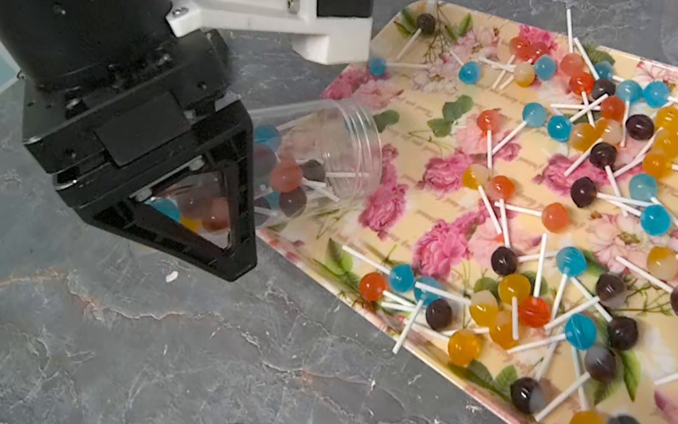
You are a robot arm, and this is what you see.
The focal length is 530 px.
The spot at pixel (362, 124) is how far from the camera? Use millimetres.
368 millimetres

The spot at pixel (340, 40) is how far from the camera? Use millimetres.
238 millimetres

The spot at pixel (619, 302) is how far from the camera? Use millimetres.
237 millimetres

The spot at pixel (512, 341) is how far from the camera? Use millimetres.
248 millimetres

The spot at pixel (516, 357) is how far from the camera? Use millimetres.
250 millimetres

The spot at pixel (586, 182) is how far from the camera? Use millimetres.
270 millimetres

